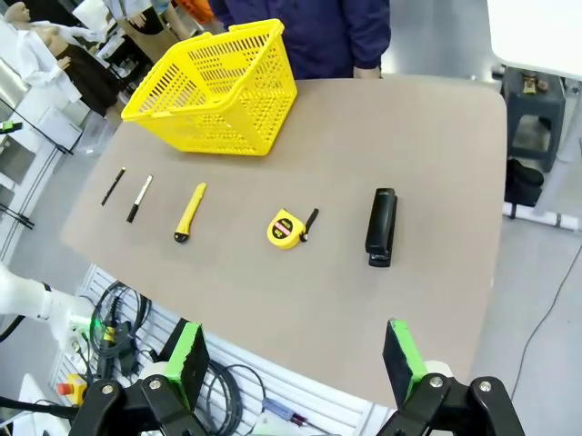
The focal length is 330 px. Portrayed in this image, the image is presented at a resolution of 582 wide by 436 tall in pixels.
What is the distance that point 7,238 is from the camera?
2.75 m

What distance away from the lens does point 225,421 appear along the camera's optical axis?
0.50 meters

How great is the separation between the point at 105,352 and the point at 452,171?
0.80 m

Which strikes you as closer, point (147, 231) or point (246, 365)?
point (246, 365)

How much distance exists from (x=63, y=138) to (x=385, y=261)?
361.1 centimetres

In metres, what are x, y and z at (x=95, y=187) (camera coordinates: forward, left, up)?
(0.955, 0.619, 0.133)

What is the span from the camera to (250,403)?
50.1 cm

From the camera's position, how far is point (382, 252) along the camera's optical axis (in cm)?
39.6

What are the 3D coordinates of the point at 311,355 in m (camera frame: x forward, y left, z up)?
(0.429, -0.036, -0.174)

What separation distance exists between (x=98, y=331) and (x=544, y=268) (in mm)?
1282

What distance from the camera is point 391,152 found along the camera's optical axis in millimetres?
495

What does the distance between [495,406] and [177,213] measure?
0.67 metres

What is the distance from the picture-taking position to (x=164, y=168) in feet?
2.54

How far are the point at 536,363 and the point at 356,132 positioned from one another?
81.5 centimetres

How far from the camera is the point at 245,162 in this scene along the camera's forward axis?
63.8cm

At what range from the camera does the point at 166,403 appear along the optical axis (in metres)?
0.08

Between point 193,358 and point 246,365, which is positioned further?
point 246,365

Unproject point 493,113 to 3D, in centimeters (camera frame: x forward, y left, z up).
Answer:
(43.4, -33.2, 18.4)

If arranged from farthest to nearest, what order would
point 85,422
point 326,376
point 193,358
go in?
1. point 326,376
2. point 193,358
3. point 85,422

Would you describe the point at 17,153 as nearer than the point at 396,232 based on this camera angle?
No

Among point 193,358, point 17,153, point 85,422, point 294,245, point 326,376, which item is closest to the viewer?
point 85,422

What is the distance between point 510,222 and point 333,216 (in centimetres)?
72.9

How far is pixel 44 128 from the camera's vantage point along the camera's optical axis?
8.685 ft
